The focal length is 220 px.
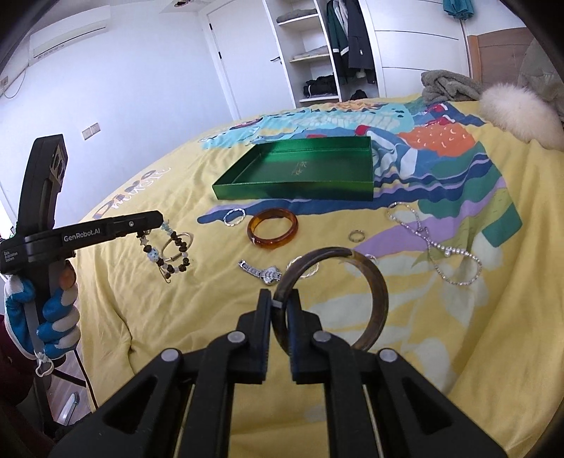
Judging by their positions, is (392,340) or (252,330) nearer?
(252,330)

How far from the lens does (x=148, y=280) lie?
12.19 inches

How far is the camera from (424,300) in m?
0.165

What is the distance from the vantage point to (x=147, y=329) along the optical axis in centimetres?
24.2

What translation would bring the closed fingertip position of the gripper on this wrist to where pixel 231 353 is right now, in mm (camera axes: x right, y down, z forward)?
(-17, 3, -64)

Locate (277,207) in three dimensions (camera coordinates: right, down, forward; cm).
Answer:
(-0.3, -5.0, 35.6)

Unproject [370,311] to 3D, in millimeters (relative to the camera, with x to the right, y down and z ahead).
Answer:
(86, 71, 184)

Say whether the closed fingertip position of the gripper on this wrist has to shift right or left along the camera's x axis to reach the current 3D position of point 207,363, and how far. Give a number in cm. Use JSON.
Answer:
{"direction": "left", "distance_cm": 2.4}

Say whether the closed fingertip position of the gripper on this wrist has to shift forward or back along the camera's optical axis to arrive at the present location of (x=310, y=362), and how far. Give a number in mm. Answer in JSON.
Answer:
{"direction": "back", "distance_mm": 65}

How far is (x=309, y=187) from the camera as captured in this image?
1.105 feet

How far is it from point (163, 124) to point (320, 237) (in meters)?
2.204

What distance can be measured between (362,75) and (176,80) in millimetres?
1853

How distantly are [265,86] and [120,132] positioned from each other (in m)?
1.622

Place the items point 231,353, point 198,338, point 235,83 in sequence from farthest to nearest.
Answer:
point 235,83
point 198,338
point 231,353

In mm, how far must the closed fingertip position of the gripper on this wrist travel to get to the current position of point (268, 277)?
124

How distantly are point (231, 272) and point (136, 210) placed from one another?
0.447 meters

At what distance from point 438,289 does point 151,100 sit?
7.864 feet

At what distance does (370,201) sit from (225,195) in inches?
10.59

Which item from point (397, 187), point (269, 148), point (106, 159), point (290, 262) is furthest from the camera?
point (106, 159)

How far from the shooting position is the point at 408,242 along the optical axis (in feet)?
0.745

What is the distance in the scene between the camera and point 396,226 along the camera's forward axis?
9.90 inches

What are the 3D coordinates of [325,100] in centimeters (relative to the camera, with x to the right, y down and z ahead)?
(39.5, -116.7, 155.1)

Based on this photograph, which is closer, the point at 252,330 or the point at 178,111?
the point at 252,330

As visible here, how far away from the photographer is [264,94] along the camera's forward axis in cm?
211.4

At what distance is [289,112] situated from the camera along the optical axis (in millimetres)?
1035

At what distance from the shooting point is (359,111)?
743 millimetres

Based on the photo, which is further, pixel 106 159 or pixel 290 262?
pixel 106 159
